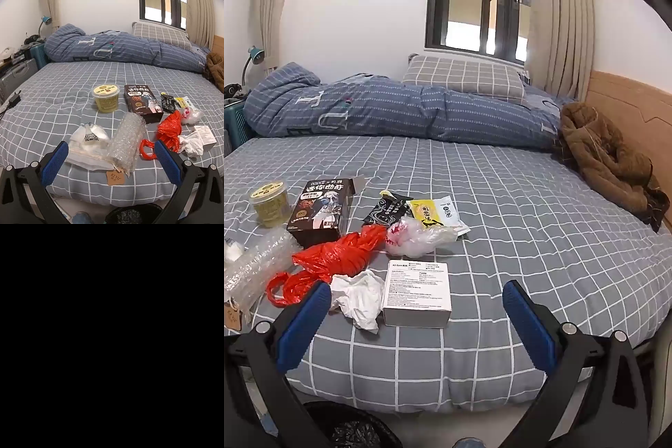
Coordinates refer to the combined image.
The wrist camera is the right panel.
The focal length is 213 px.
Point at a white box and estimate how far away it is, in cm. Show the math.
Location: (418, 293)
Opposite edges: (383, 292), (450, 296)
Apparent span = √((450 − 383)² + (296 − 292)²) = 67 px
Actual span ≈ 7.2 cm
Depth = focal length × actual span / apparent span = 213 × 7.2 / 67 = 22.9 cm
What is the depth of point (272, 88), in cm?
73.5
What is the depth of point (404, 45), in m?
0.933
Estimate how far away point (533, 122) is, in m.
0.775
